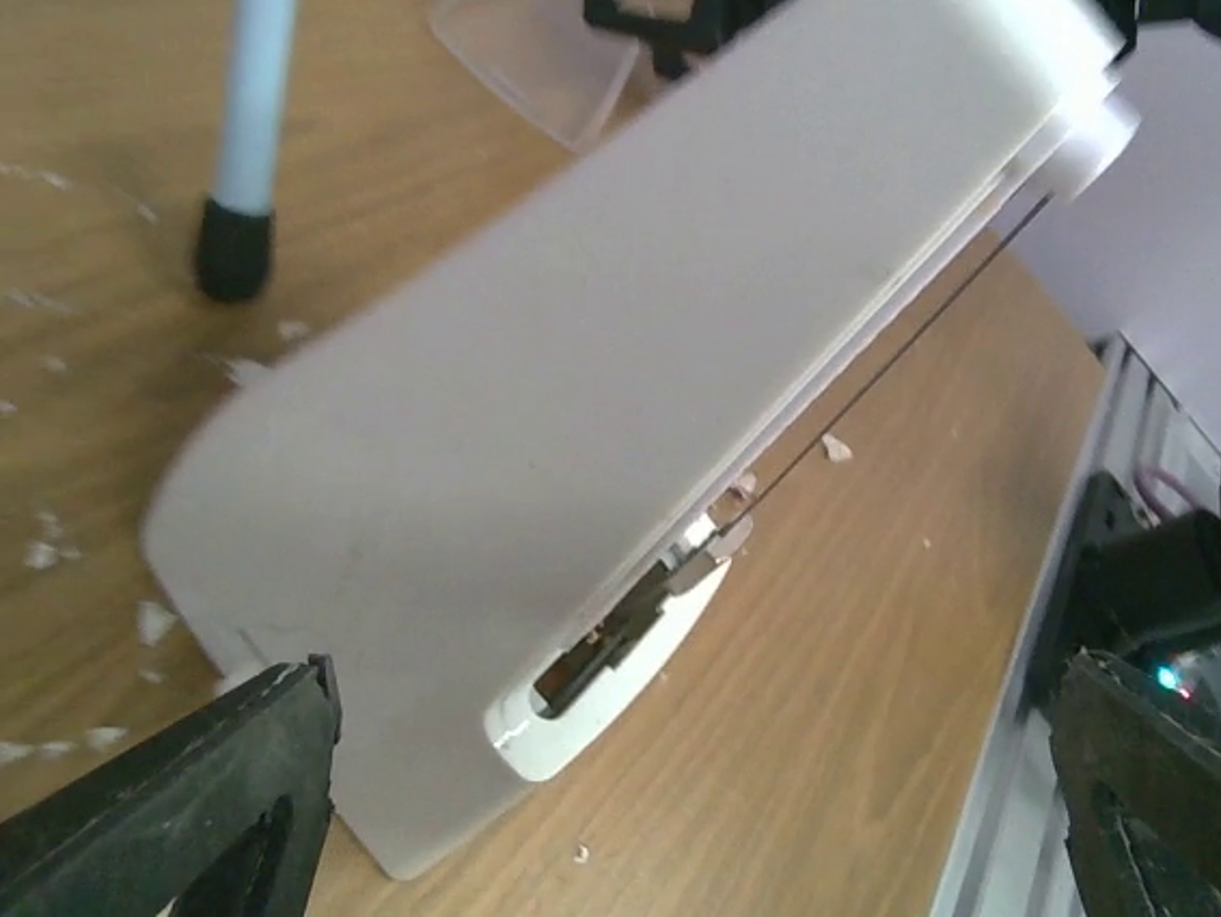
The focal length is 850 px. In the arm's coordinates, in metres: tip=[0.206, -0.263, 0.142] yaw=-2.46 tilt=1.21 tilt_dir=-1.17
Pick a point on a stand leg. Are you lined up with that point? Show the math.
Stand leg: pixel (238, 221)
Going straight down, the gripper lands at: (331, 883)
Gap right in the picture ≈ -0.069 m
Gap up in the picture ≈ 0.140 m
Picture right, in the arm's axes = (cos(yaw), sin(yaw)) = (cos(-2.46), sin(-2.46)) = (-0.777, -0.630)
Picture up, in the arm's axes = (-sin(yaw), cos(yaw)) = (0.630, -0.777)
Move = gap right * picture right + gap up * picture up = -0.069 * (-0.777, -0.630) + 0.140 * (0.630, -0.777) = (0.142, -0.065) m
Goal = tip + move = (0.206, -0.263) + (0.142, -0.065) = (0.348, -0.328) m
Distance to move = sqrt(0.142^2 + (-0.065)^2) = 0.156 m
Lined up (within 0.02 m)? 0.156 >= 0.02, so no
